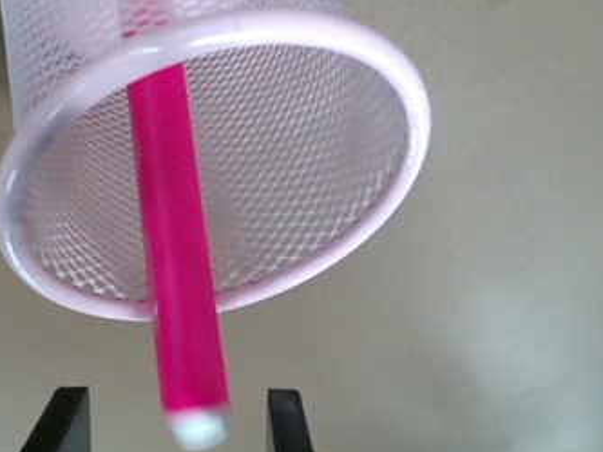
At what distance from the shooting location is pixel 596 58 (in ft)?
1.041

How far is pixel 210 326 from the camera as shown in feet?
0.532

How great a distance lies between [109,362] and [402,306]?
0.616ft

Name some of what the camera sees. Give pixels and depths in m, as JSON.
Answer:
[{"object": "pink marker", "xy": [171, 212], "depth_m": 0.162}]

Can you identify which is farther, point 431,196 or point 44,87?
point 431,196

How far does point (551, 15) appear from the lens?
0.283m

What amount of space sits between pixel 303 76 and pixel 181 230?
5.4 centimetres

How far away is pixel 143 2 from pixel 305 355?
1.247ft

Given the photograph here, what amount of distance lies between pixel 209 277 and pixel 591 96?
24.7cm

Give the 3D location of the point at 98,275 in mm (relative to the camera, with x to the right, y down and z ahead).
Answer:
(-49, 12, 167)

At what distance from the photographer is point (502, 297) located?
50.9cm

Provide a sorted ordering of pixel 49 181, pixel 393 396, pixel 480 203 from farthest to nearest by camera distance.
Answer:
1. pixel 393 396
2. pixel 480 203
3. pixel 49 181

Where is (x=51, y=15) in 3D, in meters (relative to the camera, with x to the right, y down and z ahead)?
(-0.045, -0.038, 0.120)

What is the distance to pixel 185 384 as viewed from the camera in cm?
15.6

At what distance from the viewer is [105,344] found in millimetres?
373

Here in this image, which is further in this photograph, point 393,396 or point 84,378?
point 393,396

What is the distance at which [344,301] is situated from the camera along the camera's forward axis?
0.427 meters

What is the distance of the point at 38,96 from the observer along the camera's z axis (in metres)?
0.114
